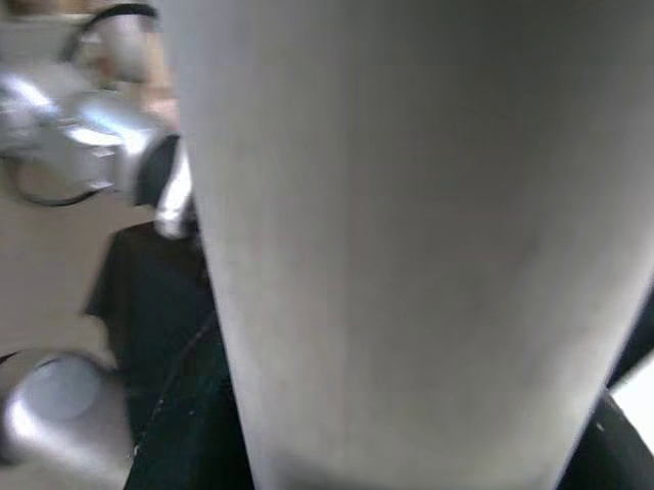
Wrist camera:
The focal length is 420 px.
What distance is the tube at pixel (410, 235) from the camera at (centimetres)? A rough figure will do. 5 centimetres
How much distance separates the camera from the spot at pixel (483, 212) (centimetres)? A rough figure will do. 4 centimetres
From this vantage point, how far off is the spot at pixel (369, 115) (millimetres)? 42 millimetres
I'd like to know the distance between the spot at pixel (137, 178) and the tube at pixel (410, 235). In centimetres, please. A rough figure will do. 24 centimetres
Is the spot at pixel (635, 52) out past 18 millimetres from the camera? yes
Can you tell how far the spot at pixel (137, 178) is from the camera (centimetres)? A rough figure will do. 25 centimetres
